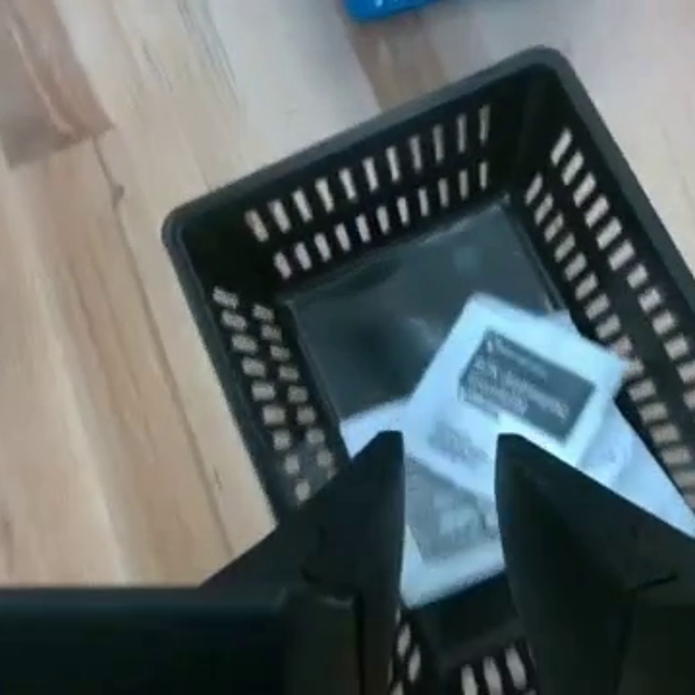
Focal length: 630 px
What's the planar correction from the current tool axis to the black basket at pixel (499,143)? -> 0.8 inches to the right and 1.9 inches up
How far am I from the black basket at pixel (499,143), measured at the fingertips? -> approx. 4.1 inches
